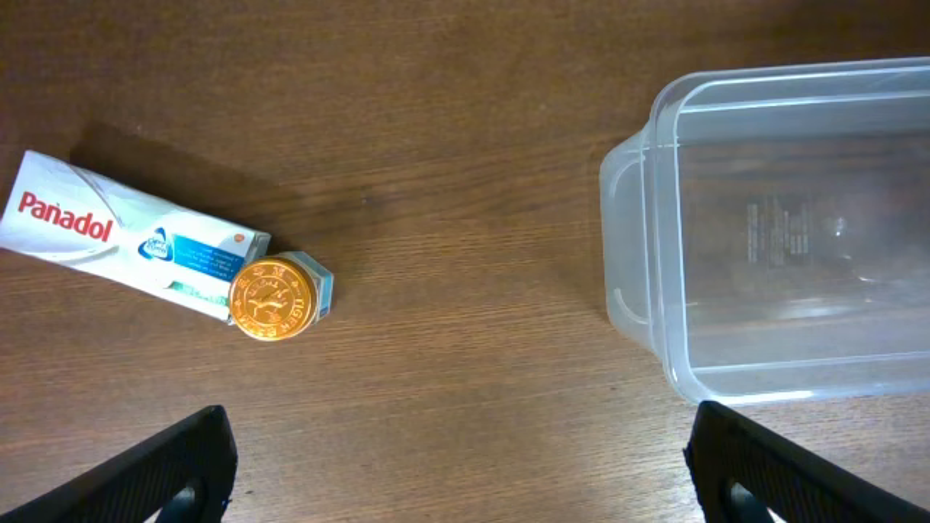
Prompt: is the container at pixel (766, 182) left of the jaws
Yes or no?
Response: No

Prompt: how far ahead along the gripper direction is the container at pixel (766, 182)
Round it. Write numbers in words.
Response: Twenty-one centimetres

